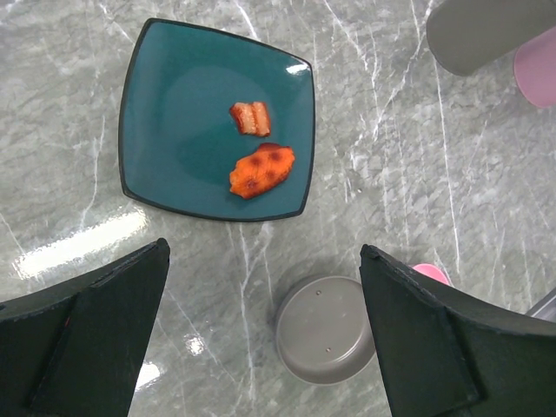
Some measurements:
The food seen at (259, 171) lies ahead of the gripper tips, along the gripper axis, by 152 millimetres.
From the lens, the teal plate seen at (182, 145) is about 317 millimetres away.
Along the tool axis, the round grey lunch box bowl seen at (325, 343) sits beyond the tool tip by 37 millimetres.
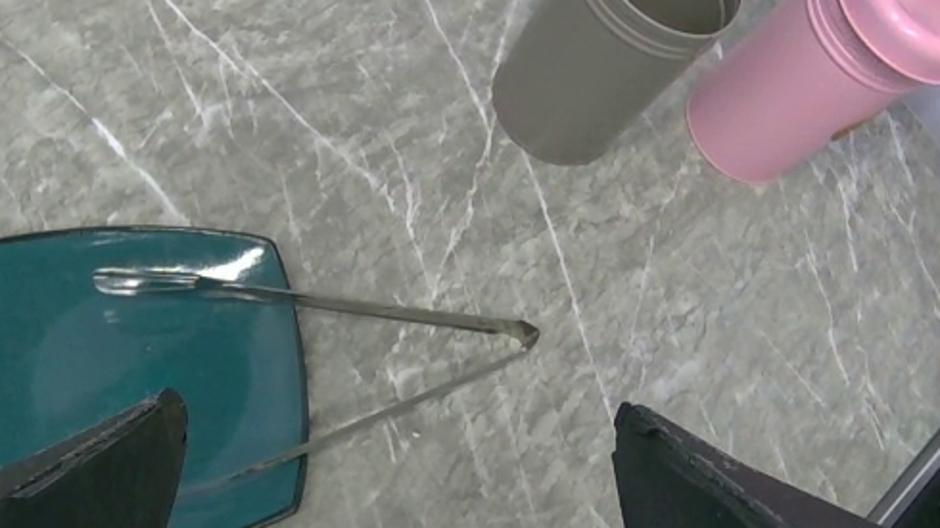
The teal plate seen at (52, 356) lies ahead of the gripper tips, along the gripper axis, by 166 millimetres.
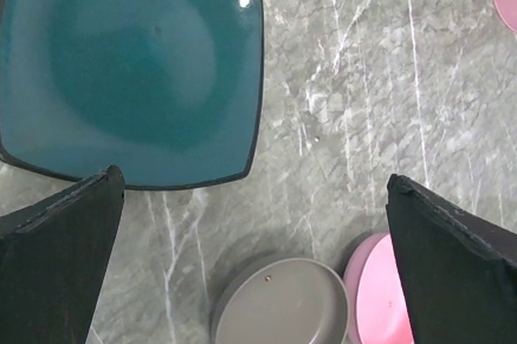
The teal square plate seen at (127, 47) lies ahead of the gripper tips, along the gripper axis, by 166 millimetres.
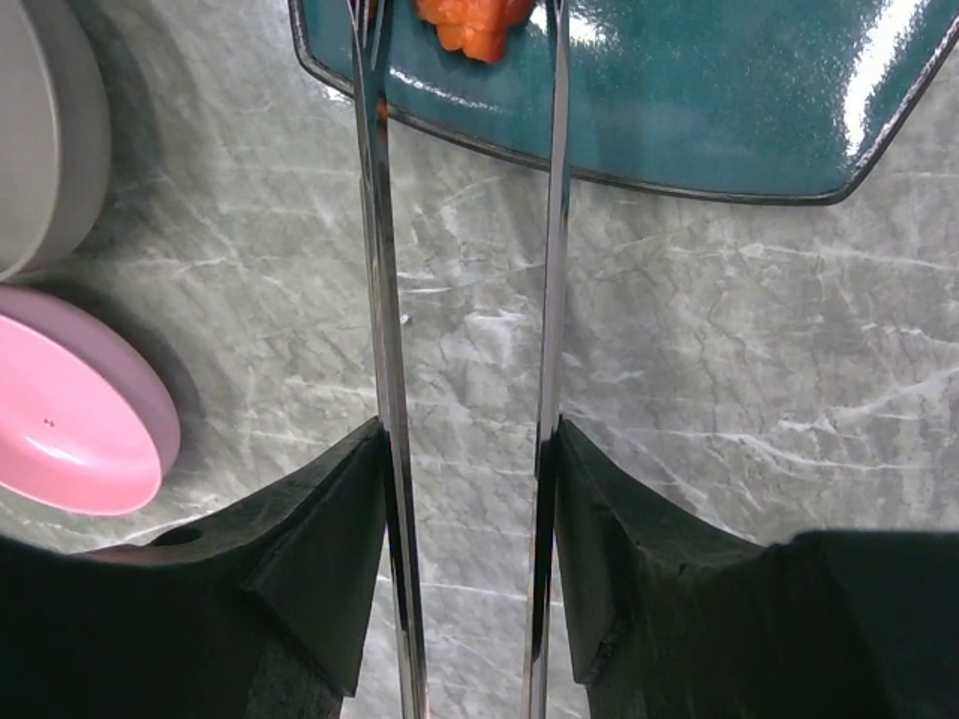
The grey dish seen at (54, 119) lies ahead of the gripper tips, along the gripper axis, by 71 millimetres.
